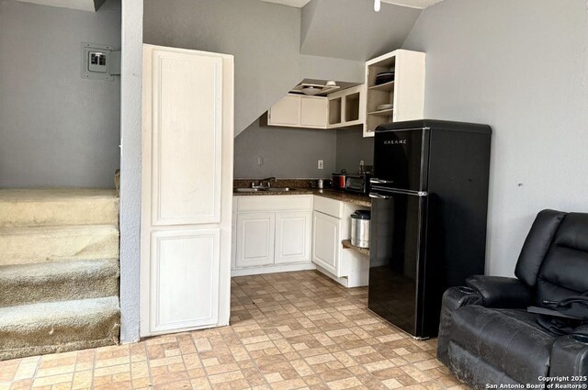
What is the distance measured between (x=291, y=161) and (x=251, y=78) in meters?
1.57

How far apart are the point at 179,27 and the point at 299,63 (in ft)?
3.61

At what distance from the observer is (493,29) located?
3051mm

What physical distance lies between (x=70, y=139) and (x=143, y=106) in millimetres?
1276

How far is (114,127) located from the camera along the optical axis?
3.70 meters

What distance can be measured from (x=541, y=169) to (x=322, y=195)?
211 centimetres

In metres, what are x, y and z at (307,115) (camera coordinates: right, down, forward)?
(0.15, -0.92, 4.85)

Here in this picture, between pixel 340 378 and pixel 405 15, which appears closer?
pixel 340 378

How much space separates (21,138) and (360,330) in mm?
3105

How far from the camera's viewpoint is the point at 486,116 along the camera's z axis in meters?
3.10

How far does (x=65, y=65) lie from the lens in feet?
11.6

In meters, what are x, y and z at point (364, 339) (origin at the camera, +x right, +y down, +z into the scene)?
(0.49, 1.00, 2.91)

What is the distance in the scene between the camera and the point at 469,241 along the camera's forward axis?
2982 millimetres

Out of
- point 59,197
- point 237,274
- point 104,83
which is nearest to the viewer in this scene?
point 59,197

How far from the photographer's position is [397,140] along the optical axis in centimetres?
305

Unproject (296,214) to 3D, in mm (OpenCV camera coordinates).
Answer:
(25, 206, 4488)

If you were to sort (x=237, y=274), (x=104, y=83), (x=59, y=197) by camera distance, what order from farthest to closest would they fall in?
(x=237, y=274), (x=104, y=83), (x=59, y=197)

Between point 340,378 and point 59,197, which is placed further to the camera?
point 59,197

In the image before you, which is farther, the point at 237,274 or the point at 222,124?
the point at 237,274

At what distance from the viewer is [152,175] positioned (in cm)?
278

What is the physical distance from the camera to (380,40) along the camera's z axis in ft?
12.9

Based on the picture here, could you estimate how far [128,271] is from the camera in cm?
272

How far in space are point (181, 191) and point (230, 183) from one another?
1.14 feet
